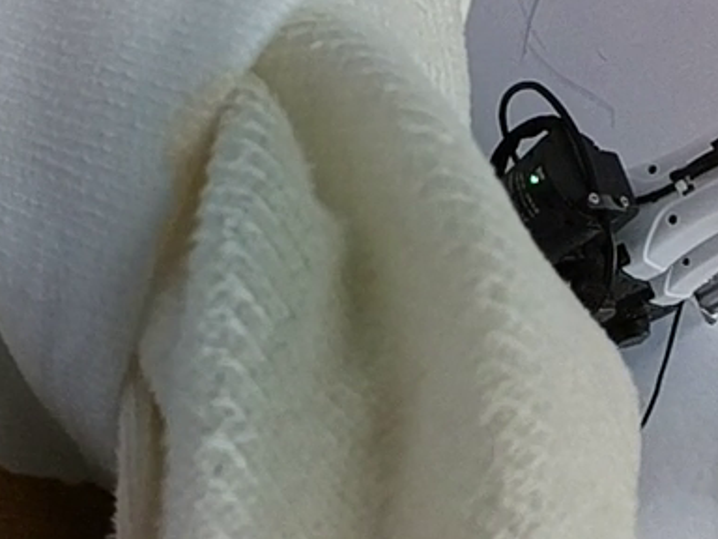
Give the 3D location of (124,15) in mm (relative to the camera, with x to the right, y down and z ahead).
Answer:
(-24, -25, 58)

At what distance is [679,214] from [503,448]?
35.4cm

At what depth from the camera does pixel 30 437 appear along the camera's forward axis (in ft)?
0.21

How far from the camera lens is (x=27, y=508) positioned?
6.1cm

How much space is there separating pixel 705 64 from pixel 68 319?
24.51 inches

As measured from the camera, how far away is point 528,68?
0.58m

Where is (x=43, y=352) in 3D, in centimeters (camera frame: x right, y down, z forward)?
(-3.3, 0.9, 6.1)

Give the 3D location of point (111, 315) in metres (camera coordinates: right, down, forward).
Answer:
(-0.024, 0.005, 0.059)

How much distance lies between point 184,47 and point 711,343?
0.82 metres

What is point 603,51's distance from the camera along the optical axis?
54.7cm

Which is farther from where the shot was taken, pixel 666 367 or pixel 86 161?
pixel 666 367

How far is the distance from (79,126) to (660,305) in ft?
1.56

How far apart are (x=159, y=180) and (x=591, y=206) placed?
28.0cm

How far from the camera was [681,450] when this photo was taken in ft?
2.04

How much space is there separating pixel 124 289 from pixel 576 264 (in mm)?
339

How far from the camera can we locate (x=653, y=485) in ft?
1.92

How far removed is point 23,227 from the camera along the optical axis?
58mm

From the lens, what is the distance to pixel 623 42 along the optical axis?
0.53m

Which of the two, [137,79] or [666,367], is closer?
[137,79]

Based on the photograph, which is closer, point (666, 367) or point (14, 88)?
point (14, 88)

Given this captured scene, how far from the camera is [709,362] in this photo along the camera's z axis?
27.82 inches
